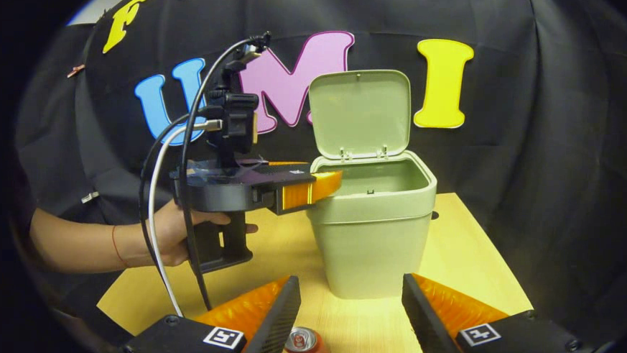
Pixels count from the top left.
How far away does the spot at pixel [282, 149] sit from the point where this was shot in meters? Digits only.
0.739
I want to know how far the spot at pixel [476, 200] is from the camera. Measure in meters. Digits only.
0.718
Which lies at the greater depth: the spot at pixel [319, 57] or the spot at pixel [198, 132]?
spot at pixel [198, 132]
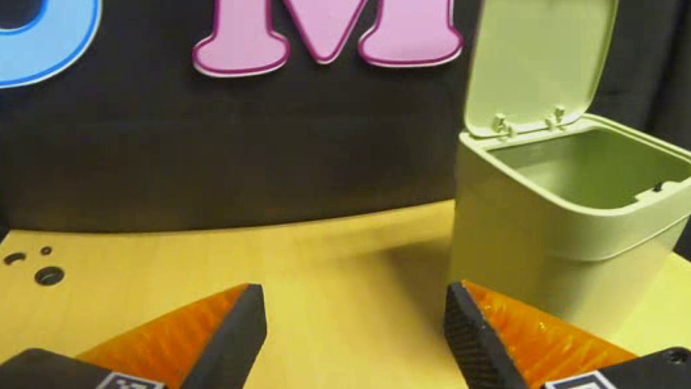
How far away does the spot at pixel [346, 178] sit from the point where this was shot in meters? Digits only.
0.625
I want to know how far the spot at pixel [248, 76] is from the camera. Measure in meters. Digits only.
0.476
